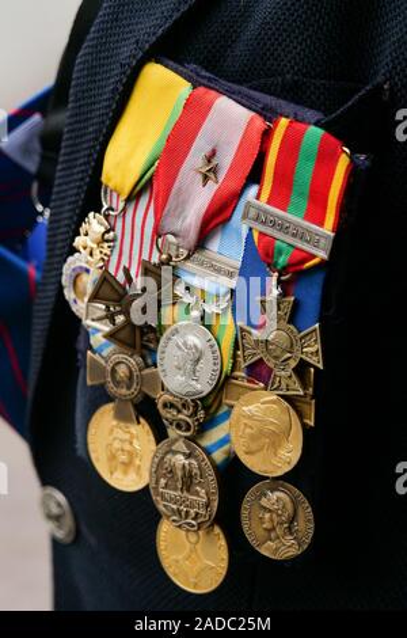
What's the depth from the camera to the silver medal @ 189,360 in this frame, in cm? 64.4
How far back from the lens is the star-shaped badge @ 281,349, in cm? 62.1
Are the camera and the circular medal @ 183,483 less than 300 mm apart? no
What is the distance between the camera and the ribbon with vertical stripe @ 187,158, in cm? 64.6
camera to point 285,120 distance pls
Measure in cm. 61.8
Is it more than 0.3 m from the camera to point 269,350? yes
